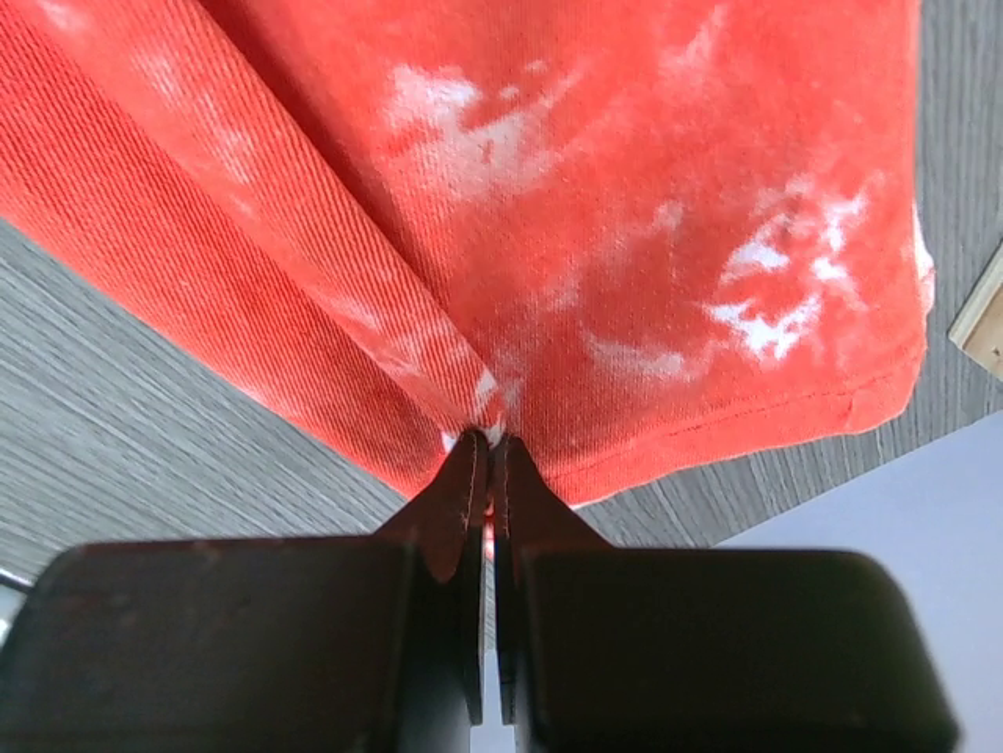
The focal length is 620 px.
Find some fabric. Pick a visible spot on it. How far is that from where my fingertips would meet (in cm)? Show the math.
Where the fingertips would meet: at (492, 450), depth: about 14.9 cm
Fabric: at (607, 234), depth: about 12.5 cm
Ahead = object depth - fingertip depth = 12.5 - 14.9 = -2.4 cm
Right of the fingertips: about 2.4 cm
Down from the fingertips: about -4.7 cm
Total distance = sqrt(ahead^2 + right^2 + down^2) = sqrt((-2.4)^2 + 2.4^2 + (-4.7)^2) = 5.8 cm
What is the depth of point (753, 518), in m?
0.215
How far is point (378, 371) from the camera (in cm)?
13.4
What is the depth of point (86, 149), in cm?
9.7
